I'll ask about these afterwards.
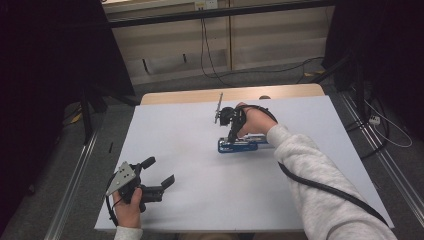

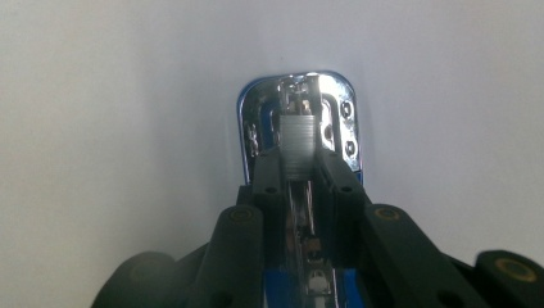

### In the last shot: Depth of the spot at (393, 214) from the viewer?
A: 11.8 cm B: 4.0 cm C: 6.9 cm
C

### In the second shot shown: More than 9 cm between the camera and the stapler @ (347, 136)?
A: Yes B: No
A

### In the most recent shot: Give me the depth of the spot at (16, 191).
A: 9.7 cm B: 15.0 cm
B

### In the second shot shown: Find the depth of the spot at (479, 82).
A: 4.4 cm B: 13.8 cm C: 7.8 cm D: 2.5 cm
B

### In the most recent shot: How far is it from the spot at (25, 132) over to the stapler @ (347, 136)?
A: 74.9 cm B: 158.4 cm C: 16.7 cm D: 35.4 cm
C

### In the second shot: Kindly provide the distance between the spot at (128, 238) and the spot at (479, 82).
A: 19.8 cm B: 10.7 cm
A

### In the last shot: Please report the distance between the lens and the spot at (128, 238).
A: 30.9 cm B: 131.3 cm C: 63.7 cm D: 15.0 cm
D

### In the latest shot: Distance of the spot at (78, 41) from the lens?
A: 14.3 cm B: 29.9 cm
A

